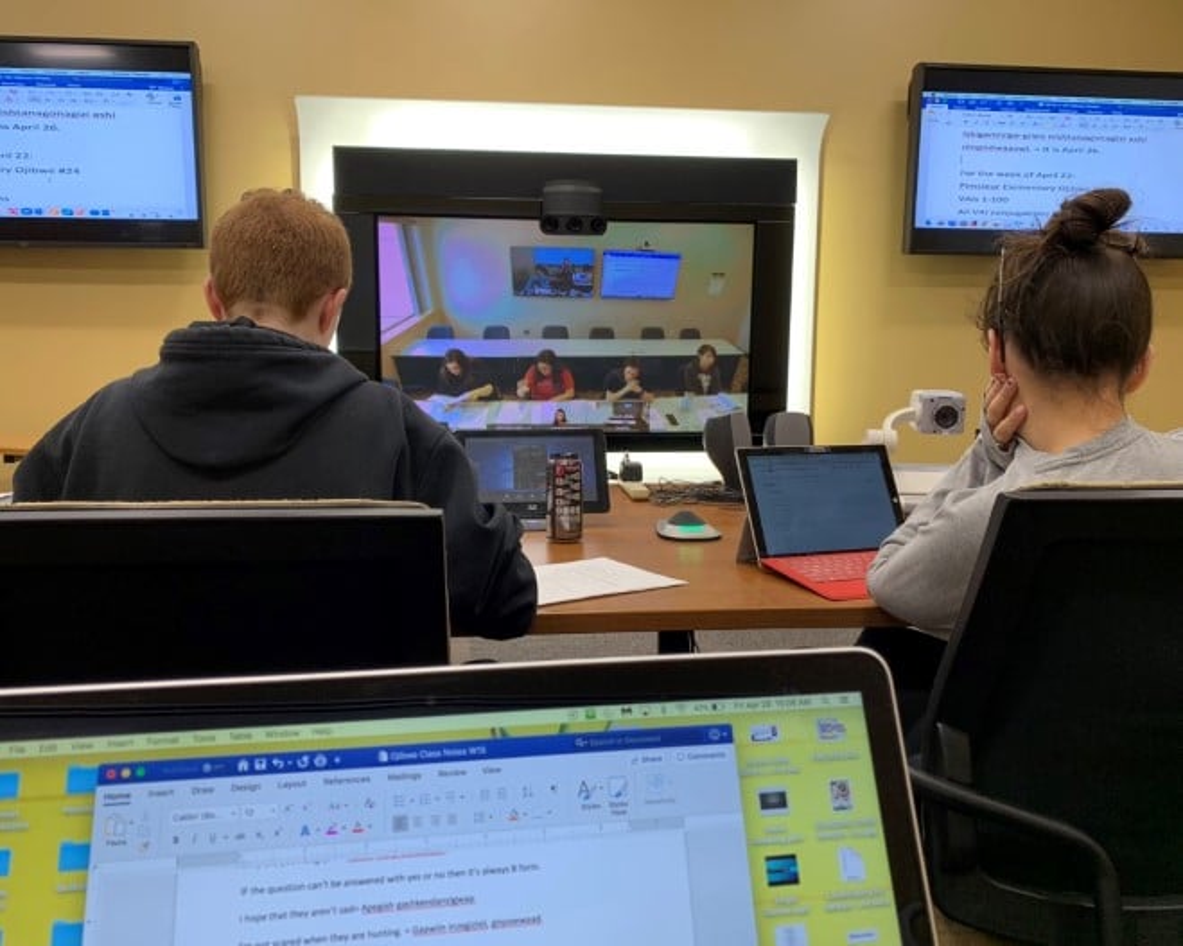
(1) Work out how far the laptop keyboard at (x=833, y=566) is from the wall-mounted flat screen monitor at (x=611, y=324). Roughly is fine.
Solution: 1.8 meters
(2) Given the laptop keyboard and the wall-mounted flat screen monitor at (x=611, y=324), return the one farther from the camera.
Solution: the wall-mounted flat screen monitor
(3) Which sits closer to the camera, the laptop computer at (x=819, y=512) or the point at (x=88, y=219), in this frame?
Solution: the laptop computer at (x=819, y=512)
(4) Please report the distance between the lens and the point at (x=1167, y=575). Roughly is fine.
Solution: 1.9 meters
